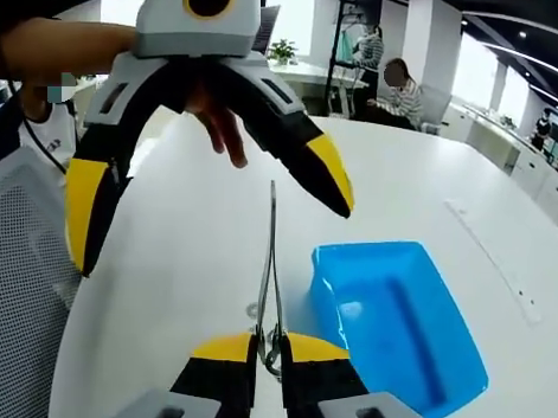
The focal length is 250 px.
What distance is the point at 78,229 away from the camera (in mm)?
81

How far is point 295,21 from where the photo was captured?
3.292 meters

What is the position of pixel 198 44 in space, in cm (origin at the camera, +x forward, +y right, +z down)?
(12.2, -4.8, -10.1)

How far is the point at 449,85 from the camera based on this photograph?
317.4cm

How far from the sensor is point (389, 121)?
1.973 m

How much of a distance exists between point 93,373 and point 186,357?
92mm

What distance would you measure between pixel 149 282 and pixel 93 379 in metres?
0.119

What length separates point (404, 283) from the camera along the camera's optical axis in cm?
24.0

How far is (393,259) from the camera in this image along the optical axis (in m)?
0.237

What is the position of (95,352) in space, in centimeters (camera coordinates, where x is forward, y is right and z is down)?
(15.0, -16.3, 12.5)

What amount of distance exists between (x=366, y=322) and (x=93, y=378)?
0.840 ft

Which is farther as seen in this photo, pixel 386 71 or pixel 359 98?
pixel 359 98

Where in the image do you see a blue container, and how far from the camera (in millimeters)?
(401, 325), 207 millimeters

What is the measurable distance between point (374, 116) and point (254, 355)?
2.313 metres

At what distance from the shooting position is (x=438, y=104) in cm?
197.5

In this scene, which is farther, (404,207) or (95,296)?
(404,207)

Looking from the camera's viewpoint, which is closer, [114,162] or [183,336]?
[114,162]

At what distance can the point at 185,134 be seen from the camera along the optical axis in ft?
1.792
